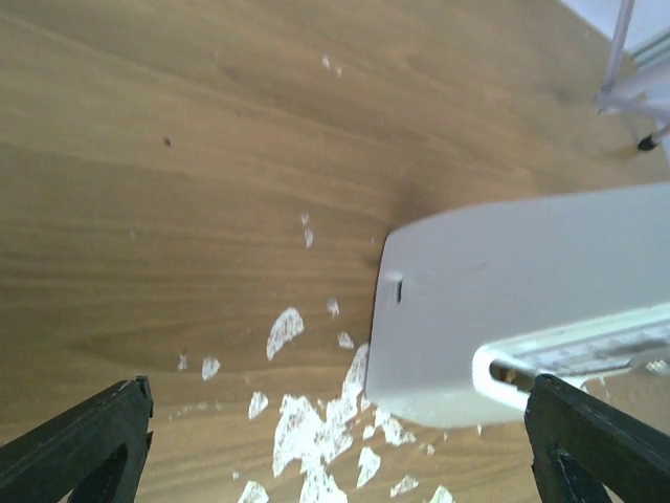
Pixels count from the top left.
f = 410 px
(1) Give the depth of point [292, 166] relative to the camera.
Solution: Approximately 9.0 in.
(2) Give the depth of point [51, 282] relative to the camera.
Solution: Approximately 6.0 in.
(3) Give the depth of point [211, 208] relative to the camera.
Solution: Approximately 7.7 in.
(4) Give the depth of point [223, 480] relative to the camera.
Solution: Approximately 6.5 in.
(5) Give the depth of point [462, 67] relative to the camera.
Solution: Approximately 14.2 in.
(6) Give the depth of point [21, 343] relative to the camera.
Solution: Approximately 5.6 in.
